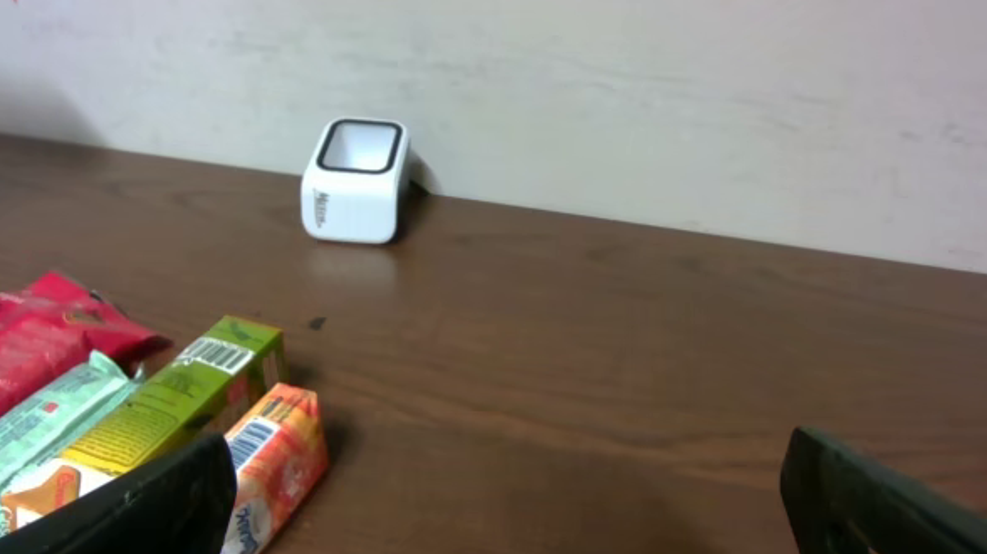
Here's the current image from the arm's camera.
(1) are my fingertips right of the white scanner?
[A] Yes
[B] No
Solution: A
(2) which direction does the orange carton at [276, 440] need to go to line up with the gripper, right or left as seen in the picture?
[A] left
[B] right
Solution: B
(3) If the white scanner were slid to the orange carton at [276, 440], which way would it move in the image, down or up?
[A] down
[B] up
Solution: A
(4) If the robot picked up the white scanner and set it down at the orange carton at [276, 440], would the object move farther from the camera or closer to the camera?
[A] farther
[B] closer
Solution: B
